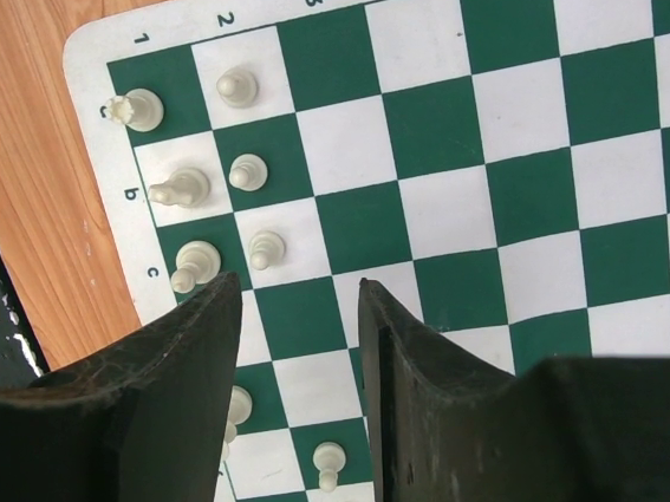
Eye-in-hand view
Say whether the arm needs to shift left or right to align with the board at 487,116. Right.
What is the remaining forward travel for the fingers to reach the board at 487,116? 89 mm.
